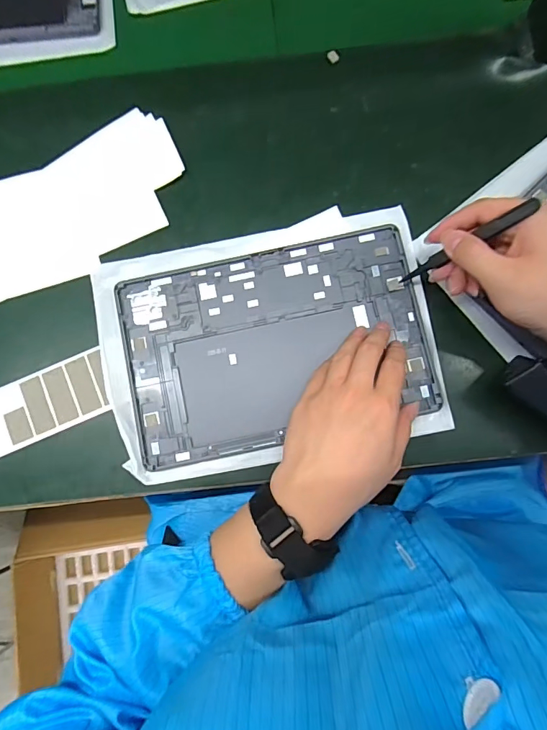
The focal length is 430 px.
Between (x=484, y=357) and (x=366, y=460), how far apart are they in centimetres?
15.6

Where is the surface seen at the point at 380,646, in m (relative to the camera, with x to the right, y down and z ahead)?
(0.052, 0.136, 0.207)

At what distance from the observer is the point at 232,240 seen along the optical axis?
389 mm

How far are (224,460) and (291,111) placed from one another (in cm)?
32.7

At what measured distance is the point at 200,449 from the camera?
1.196 feet

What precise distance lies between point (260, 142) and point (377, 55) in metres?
0.143

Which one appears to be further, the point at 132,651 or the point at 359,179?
the point at 359,179

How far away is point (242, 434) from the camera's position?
0.365 meters

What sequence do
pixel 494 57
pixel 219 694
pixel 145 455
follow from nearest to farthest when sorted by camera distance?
pixel 219 694, pixel 145 455, pixel 494 57

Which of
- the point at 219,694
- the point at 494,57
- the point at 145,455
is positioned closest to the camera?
the point at 219,694

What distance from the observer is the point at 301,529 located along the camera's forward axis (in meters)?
0.278

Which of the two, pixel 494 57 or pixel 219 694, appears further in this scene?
pixel 494 57

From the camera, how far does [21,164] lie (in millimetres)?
417

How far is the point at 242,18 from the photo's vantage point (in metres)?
0.426

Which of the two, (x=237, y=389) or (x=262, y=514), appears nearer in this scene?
(x=262, y=514)

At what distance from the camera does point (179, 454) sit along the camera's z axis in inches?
14.32

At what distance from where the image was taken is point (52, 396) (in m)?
0.379

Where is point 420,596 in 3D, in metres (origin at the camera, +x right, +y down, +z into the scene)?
(0.079, 0.125, 0.231)

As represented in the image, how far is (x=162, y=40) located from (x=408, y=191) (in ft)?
0.943

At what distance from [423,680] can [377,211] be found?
342mm

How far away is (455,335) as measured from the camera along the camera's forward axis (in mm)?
371

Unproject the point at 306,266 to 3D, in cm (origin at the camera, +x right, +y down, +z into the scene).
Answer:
(2.9, -8.8, 38.3)

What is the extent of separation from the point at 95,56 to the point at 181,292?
261mm
